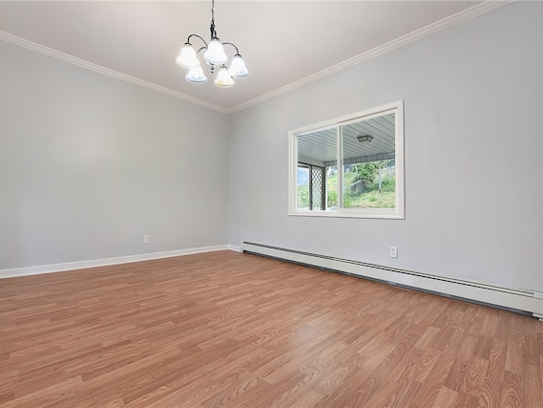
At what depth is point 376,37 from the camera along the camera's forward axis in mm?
2869

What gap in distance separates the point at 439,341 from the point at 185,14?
3.61 meters

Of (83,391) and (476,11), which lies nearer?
(83,391)

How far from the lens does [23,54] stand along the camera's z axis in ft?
10.0

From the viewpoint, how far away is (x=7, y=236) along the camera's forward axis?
2.95m

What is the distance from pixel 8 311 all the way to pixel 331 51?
422 cm

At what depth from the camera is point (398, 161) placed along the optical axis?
9.44 feet

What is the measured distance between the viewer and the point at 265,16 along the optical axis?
101 inches

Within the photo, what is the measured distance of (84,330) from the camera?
1.74 metres

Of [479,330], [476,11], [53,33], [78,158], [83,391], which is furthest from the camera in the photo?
[78,158]

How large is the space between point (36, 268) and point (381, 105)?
4793 mm

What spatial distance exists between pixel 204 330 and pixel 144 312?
2.10ft

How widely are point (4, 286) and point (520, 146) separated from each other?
527 cm

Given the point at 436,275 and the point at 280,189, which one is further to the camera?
the point at 280,189

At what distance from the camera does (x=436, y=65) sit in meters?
2.64

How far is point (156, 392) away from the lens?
45.4 inches

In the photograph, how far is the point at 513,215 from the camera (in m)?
2.18

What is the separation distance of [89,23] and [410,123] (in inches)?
147

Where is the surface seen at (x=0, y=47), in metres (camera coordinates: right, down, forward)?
(-3.21, -1.86, 2.91)

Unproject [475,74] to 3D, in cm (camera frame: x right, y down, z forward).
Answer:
(199, -126, 240)

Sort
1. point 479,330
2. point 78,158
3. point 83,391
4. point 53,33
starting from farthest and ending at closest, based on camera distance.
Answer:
point 78,158 > point 53,33 > point 479,330 > point 83,391

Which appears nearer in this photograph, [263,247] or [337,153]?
[337,153]

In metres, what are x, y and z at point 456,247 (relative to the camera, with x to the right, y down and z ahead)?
(1.86, 0.44, 2.47)
